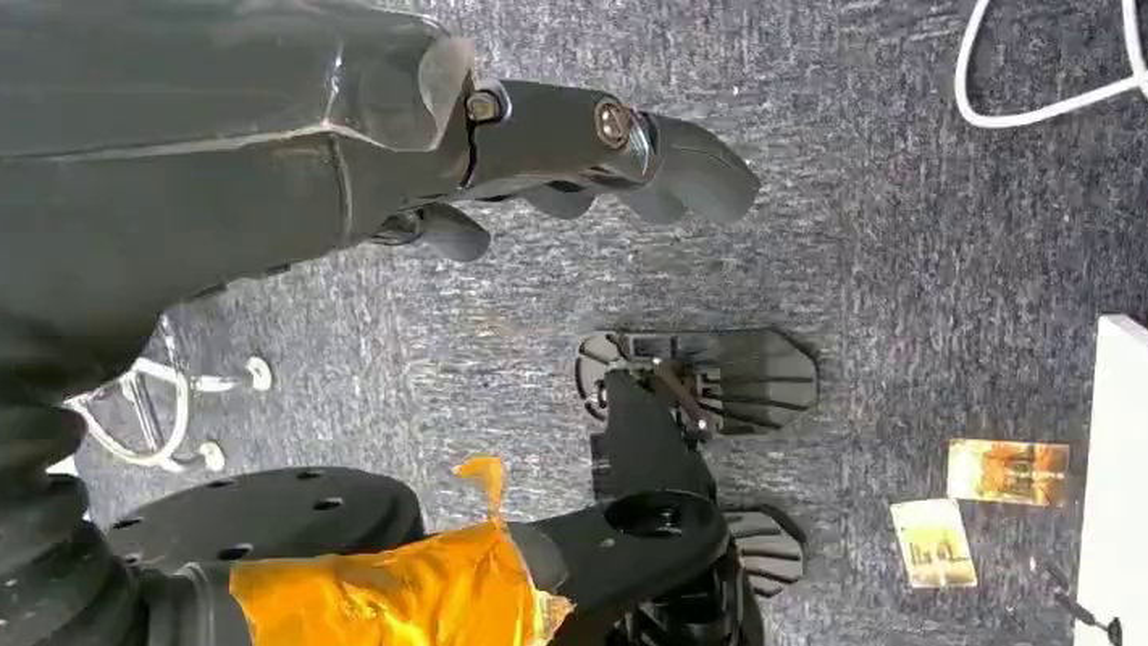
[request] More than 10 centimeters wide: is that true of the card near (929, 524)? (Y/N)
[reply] N
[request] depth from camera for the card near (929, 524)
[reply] 63.7 centimeters
